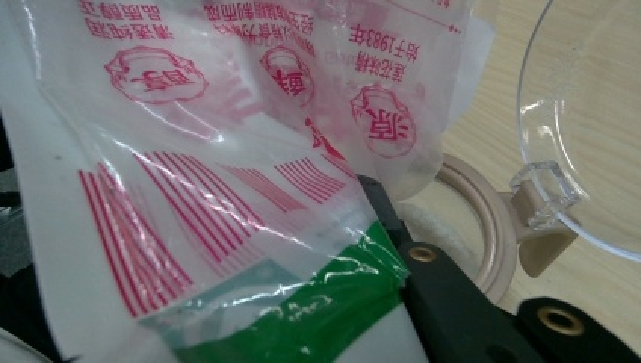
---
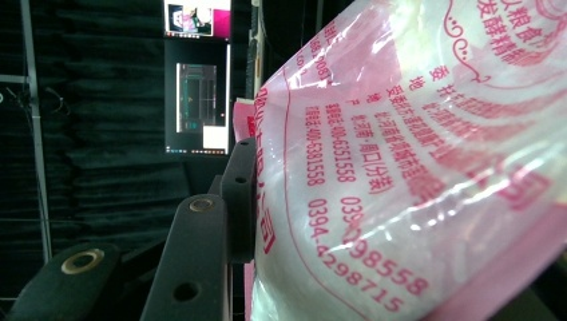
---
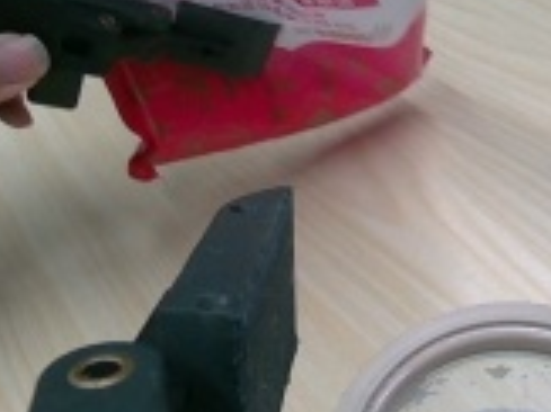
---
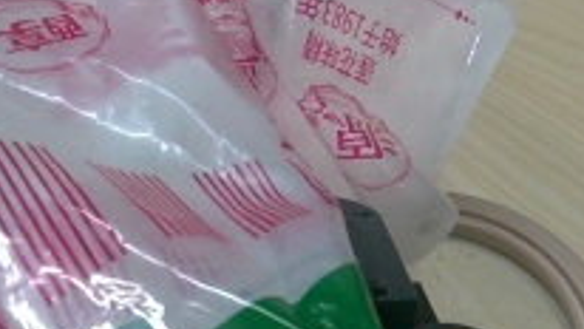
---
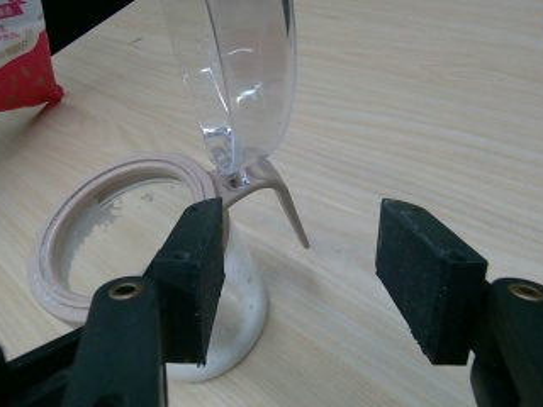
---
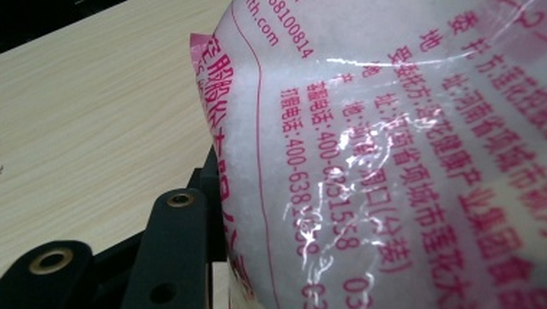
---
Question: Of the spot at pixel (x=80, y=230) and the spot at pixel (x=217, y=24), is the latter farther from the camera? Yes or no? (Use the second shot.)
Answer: no

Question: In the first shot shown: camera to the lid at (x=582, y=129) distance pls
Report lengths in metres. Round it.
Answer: 0.24

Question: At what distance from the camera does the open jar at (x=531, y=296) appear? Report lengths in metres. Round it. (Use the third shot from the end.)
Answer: 0.15

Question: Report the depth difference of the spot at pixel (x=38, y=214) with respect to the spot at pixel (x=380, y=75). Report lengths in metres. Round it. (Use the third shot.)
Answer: 0.05

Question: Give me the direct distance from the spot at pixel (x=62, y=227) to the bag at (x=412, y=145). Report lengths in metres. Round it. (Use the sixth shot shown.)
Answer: 0.22

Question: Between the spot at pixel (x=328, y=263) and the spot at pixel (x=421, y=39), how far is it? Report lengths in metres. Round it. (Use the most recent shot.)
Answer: 0.06

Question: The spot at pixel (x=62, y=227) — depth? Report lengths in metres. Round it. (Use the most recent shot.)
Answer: 0.20

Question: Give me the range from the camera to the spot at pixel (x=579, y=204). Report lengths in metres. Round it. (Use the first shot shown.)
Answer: 0.21

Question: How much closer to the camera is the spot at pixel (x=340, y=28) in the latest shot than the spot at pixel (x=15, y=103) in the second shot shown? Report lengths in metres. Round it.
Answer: 1.67

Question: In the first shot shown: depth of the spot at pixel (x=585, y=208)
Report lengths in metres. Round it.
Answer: 0.21

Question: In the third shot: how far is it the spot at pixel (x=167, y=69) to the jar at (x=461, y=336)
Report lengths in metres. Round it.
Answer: 0.17

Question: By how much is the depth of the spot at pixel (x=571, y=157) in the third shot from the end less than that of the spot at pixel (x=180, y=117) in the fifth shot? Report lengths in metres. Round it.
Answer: 0.06

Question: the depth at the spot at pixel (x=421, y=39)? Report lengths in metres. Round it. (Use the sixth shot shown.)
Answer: 0.08

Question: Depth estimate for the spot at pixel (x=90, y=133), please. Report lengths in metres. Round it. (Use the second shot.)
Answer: 1.82

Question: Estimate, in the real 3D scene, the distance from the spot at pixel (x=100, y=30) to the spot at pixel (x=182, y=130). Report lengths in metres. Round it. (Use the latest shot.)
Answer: 0.22

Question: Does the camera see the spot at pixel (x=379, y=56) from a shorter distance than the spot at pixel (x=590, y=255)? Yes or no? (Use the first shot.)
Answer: yes

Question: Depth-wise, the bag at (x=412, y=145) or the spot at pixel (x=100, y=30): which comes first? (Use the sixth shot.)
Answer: bag at (x=412, y=145)

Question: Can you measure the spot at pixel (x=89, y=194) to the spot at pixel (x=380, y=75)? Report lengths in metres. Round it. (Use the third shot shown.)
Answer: 0.15

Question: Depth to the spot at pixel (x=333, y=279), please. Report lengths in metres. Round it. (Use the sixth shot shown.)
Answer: 0.06

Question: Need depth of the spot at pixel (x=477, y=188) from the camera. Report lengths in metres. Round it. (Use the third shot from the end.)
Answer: 0.27

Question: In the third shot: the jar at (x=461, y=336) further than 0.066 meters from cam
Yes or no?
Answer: yes

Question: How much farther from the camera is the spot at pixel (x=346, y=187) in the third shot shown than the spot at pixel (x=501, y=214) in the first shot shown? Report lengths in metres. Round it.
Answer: 0.21

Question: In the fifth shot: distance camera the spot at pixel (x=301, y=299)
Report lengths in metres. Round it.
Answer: 0.21

